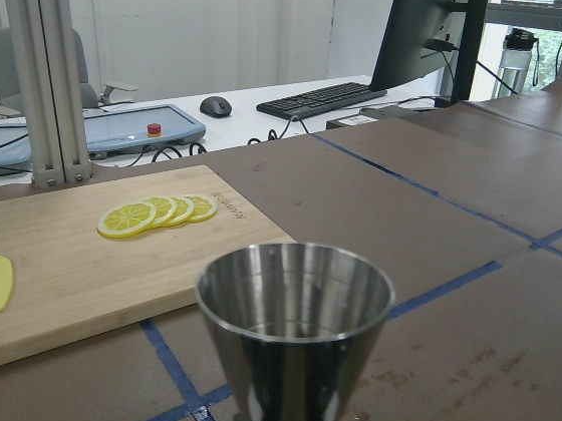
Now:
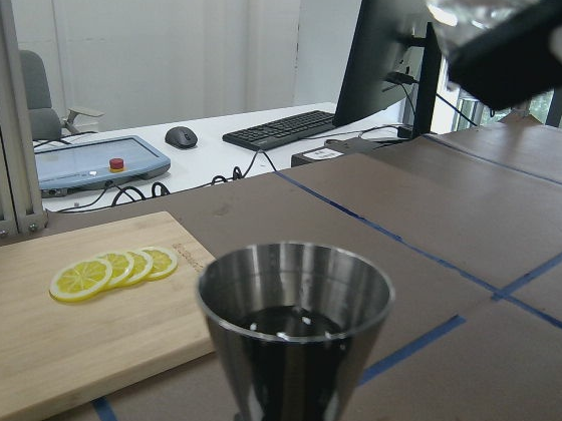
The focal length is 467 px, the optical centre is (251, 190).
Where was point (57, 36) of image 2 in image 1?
[94, 13]
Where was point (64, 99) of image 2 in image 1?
[100, 75]
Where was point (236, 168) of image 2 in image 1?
[271, 131]
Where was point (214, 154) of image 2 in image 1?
[248, 122]
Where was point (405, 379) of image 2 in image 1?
[441, 314]
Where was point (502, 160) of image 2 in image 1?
[544, 126]
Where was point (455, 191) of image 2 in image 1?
[494, 153]
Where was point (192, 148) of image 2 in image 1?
[226, 117]
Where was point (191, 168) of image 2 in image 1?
[225, 135]
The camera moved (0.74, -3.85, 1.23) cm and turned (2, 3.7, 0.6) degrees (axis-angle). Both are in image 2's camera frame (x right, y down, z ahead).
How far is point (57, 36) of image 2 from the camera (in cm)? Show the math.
Same point in image 1: (94, 13)
Lens distortion: small
With the camera's turn undone = (94, 13) rotated by (-2, -3.7, -0.6) degrees = (60, 29)
Disparity in y = 29 − 36 = -7 px, too small to triangulate
Estimated depth ≈ 227.9 cm
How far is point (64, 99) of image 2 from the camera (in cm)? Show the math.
Same point in image 1: (100, 75)
Lens distortion: small
With the camera's turn undone = (100, 75) rotated by (-2, -3.7, -0.6) degrees = (66, 91)
Disparity in y = 91 − 99 = -8 px, too small to triangulate
Estimated depth ≈ 239.8 cm
